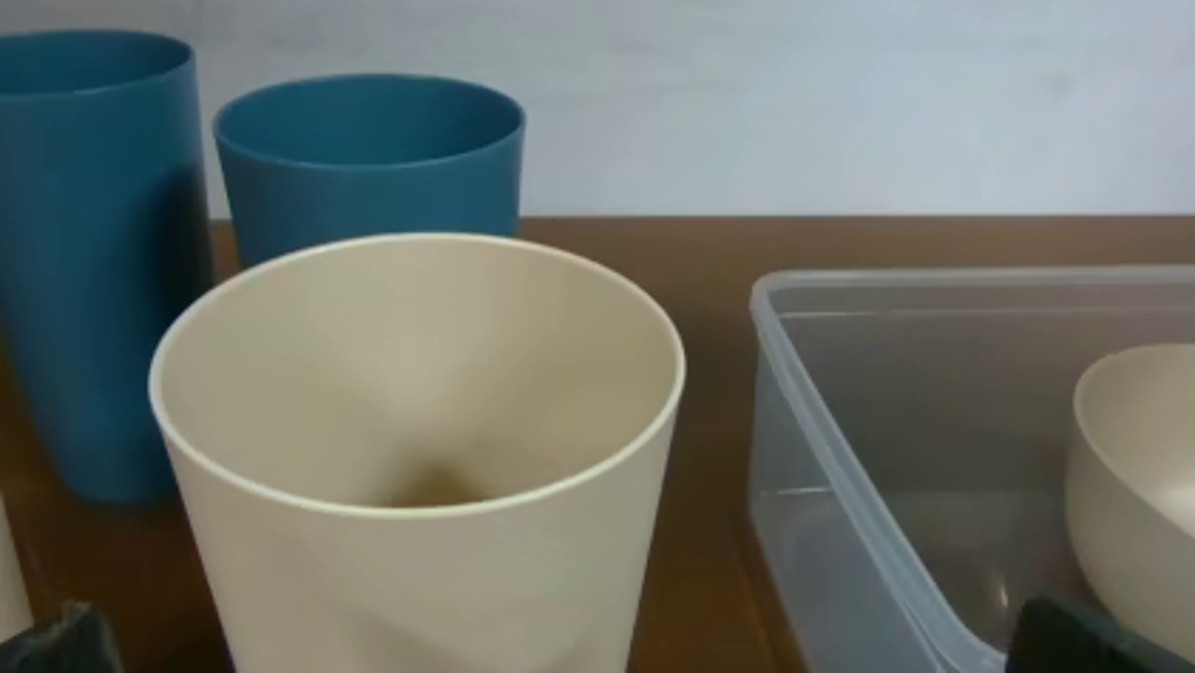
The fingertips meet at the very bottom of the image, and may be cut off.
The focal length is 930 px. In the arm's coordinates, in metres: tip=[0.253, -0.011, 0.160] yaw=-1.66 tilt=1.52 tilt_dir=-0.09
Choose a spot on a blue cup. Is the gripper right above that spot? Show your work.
Blue cup: pixel (58, 112)
Going straight down, the gripper lands: below the image
Error right in the image: about -0.158 m
Error up in the image: about 0.208 m
Image right, in the arm's axes = (cos(yaw), sin(yaw)) = (cos(-1.66), sin(-1.66)) = (-0.089, -0.996)
Image up, in the arm's axes = (-sin(yaw), cos(yaw)) = (0.996, -0.089)
Move = error right * image right + error up * image up = -0.158 * (-0.089, -0.996) + 0.208 * (0.996, -0.089) = (0.221, 0.139) m
Goal = tip + move = (0.253, -0.011) + (0.221, 0.139) = (0.474, 0.128) m
Distance to move = sqrt(0.221^2 + 0.139^2) = 0.261 m
Lined up (within 0.02 m)? 0.261 >= 0.02, so no
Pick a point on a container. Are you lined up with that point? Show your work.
Container: pixel (923, 364)
Going straight down, the gripper lands: below the image
Error right in the image: about 0.139 m
Error up in the image: about 0.240 m
Image right, in the arm's axes = (cos(yaw), sin(yaw)) = (cos(-1.66), sin(-1.66)) = (-0.089, -0.996)
Image up, in the arm's axes = (-sin(yaw), cos(yaw)) = (0.996, -0.089)
Move = error right * image right + error up * image up = 0.139 * (-0.089, -0.996) + 0.240 * (0.996, -0.089) = (0.227, -0.160) m
Goal = tip + move = (0.253, -0.011) + (0.227, -0.160) = (0.480, -0.171) m
Distance to move = sqrt(0.227^2 + (-0.160)^2) = 0.278 m
Lined up (within 0.02 m)? 0.278 >= 0.02, so no
